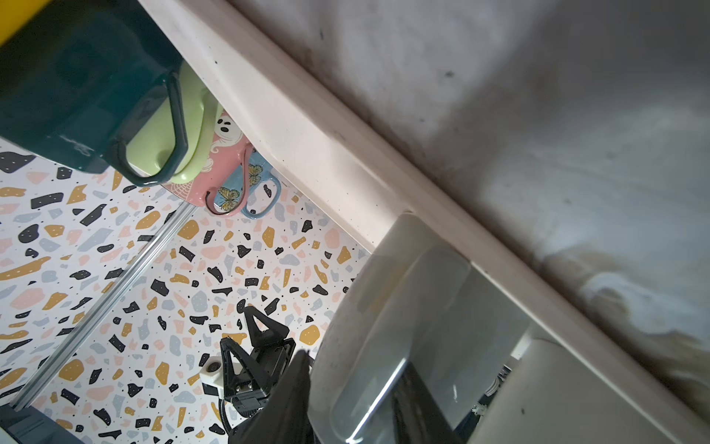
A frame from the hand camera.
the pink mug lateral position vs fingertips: Left: 149 mm
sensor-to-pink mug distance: 321 mm
